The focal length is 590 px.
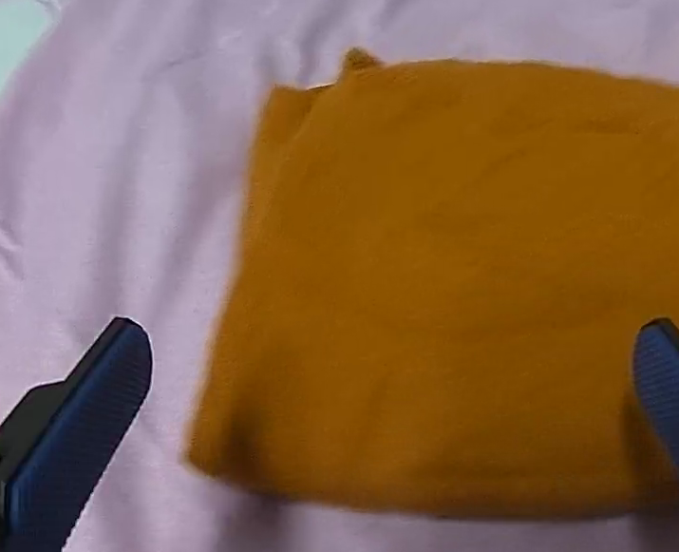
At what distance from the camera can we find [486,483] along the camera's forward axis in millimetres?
157

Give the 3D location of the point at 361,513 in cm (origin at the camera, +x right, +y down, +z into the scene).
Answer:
(0.5, 7.0, 16.2)

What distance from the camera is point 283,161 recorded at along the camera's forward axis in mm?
226

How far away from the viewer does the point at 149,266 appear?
213 millimetres

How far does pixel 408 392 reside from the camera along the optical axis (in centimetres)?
17.9

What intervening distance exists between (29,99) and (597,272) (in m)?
0.292

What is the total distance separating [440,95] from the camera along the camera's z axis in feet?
0.771

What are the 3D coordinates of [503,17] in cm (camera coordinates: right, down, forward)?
(9.2, -14.4, 29.6)

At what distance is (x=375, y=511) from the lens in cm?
16.2

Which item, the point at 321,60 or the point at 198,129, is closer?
the point at 198,129

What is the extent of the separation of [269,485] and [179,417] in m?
0.039

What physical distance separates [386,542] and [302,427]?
0.043 metres

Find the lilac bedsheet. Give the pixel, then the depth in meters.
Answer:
[39,203], 0.234 meters

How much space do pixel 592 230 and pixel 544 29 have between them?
149mm

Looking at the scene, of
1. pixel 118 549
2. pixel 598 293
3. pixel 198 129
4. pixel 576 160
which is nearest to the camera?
pixel 118 549

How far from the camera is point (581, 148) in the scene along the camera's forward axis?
0.722 feet

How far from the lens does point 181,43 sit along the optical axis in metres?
0.288

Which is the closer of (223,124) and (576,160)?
(576,160)
